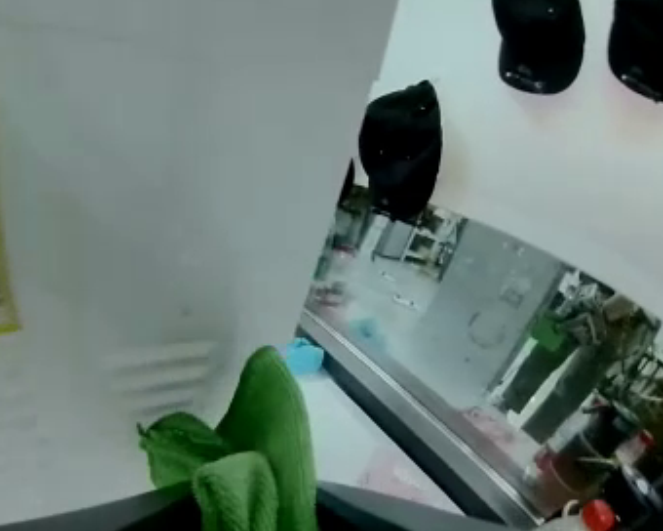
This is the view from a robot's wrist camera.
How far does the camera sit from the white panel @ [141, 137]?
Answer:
approx. 7.1 centimetres
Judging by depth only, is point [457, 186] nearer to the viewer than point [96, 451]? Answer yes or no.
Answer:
no
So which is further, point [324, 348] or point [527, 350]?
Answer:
point [324, 348]
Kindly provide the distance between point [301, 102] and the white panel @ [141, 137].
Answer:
approx. 5.6 centimetres
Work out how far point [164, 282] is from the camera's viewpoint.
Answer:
approx. 9.2 centimetres
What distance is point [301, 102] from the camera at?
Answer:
approx. 10.3 centimetres
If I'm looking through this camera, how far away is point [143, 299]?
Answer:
approx. 8.8 centimetres
